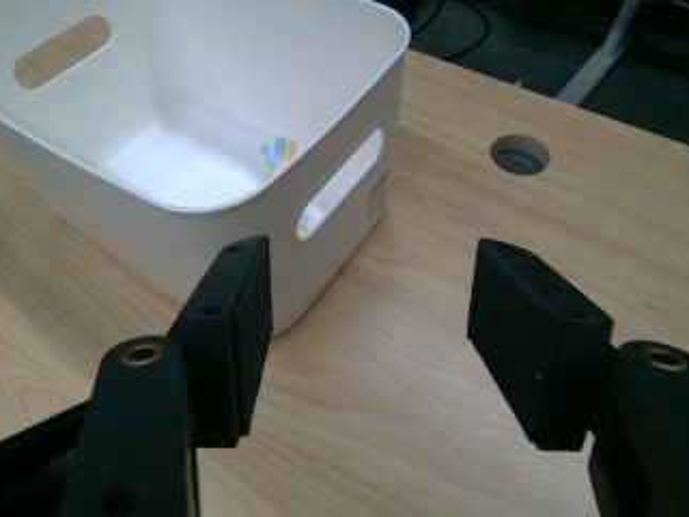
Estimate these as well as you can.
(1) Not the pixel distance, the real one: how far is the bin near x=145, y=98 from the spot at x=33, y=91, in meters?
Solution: 0.096
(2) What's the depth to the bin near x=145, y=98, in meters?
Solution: 0.418
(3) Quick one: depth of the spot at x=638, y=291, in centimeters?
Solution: 33.0
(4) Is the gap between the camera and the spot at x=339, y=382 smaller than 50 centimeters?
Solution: Yes.
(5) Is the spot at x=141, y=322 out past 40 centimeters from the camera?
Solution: No.
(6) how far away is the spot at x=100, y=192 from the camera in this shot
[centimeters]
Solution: 22.3
